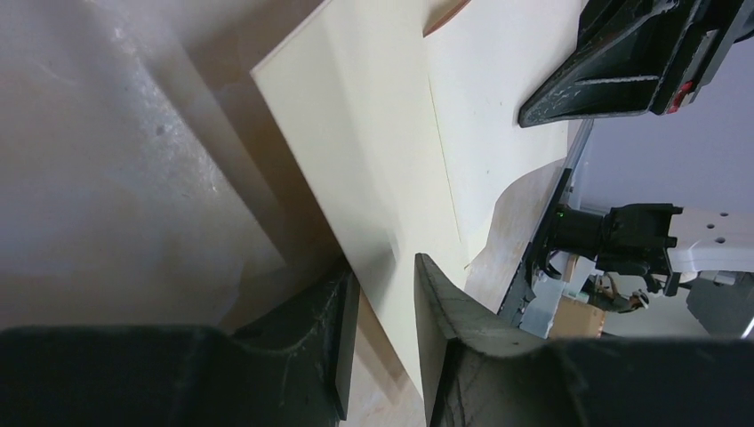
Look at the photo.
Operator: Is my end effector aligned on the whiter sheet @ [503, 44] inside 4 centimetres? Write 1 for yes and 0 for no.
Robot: 0
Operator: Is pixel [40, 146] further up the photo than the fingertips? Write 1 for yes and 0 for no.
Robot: 1
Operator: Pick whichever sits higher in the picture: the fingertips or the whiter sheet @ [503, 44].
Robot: the whiter sheet @ [503, 44]
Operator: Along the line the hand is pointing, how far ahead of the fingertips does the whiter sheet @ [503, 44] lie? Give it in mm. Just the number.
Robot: 111
